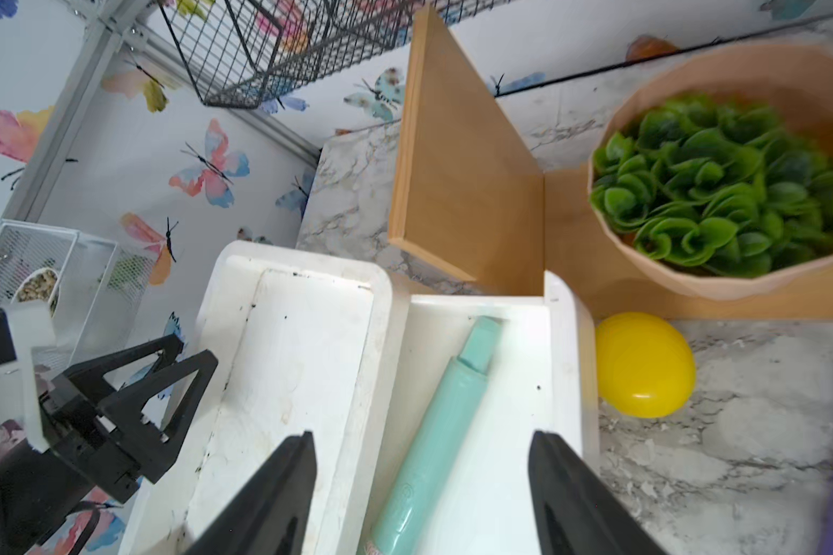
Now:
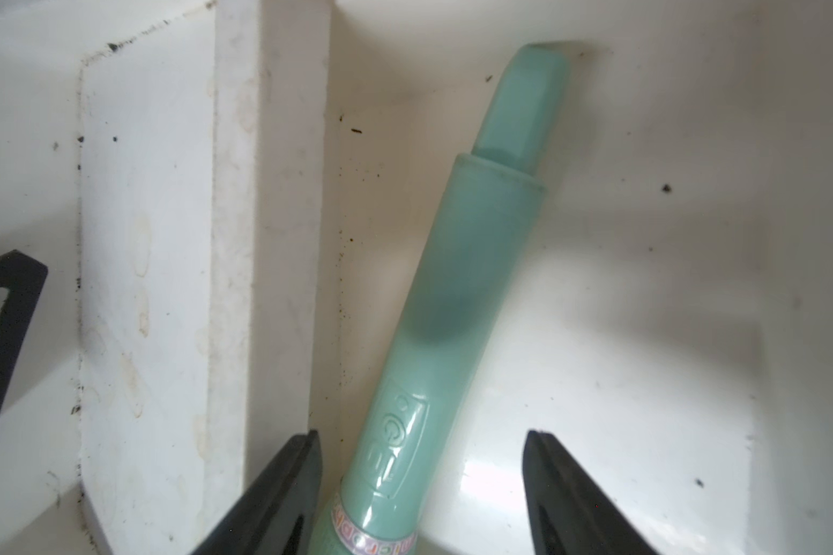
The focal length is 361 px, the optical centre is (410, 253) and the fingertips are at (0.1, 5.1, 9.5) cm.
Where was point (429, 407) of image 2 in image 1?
[426, 484]
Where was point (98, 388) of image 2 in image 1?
[227, 454]
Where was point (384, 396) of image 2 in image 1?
[404, 473]
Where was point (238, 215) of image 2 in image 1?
[369, 379]
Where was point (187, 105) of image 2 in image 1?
[341, 321]
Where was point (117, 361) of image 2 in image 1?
[254, 436]
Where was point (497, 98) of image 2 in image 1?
[470, 338]
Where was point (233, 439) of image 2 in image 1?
[349, 473]
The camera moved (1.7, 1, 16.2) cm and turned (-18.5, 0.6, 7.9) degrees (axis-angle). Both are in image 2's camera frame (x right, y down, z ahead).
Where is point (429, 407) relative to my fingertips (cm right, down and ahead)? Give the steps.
In image 1: (426, 484)
Lens distortion: small, but non-square pixels can throw off triangulation
Depth ≈ 12.6 cm
Right of the camera ≈ 0.7 cm
Down from the camera ≈ 5.0 cm
Offset = (right, down, depth) - fingertips = (0.7, 5.0, 12.6) - (0.1, 5.1, 9.5) = (0.6, -0.1, 3.1) cm
Between the fingers? no
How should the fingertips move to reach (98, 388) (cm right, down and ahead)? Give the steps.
In image 1: (227, 454)
Lens distortion: small
Corrected for the turn = (227, 454) rotated by (18.5, -0.6, -7.9) degrees = (263, 341)
Shift in x = 263 - 98 = 165 px
Pixels from centre = 263 - 410 = -147 px
Depth = (focal length · move right - pixels from centre · move ahead) / shift = (361 · 1.7 - (-147) · 16.2) / 165 = (613.7 - (-2381.4)) / 165 = 2995.1 / 165 = 18.2 cm
Right of the camera ≈ -15.9 cm
Down from the camera ≈ 6.4 cm
Offset = (right, down, depth) - fingertips = (-15.9, 6.4, 18.2) - (0.1, 5.1, 9.5) = (-16.0, 1.3, 8.7) cm
Between the fingers? no
